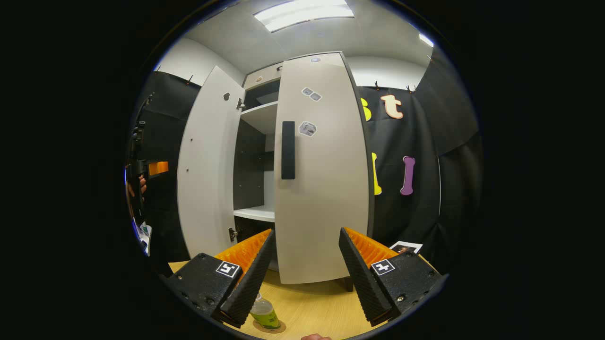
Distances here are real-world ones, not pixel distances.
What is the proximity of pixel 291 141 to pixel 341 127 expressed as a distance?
0.451 ft

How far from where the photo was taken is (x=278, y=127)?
329mm

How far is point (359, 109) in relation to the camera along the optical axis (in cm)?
34.3

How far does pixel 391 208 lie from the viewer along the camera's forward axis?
0.754m

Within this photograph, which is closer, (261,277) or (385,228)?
(261,277)

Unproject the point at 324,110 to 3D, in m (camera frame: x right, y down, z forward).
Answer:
(0.057, -0.216, 0.338)

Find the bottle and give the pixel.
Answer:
(263, 311)

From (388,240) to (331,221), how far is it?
0.768 m

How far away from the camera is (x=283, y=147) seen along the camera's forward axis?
0.317 meters

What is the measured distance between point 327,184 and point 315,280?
1.062 ft

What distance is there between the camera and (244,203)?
579mm

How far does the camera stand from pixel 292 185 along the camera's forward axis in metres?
0.327

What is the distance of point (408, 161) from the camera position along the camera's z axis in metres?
0.711

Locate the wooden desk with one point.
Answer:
(321, 307)

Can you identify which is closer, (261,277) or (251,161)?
(261,277)

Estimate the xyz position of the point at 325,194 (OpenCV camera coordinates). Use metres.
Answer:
(0.052, 0.034, 0.330)

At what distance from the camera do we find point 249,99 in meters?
0.532

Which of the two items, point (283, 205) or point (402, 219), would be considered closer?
point (283, 205)

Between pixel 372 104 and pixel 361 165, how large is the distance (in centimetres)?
74.6
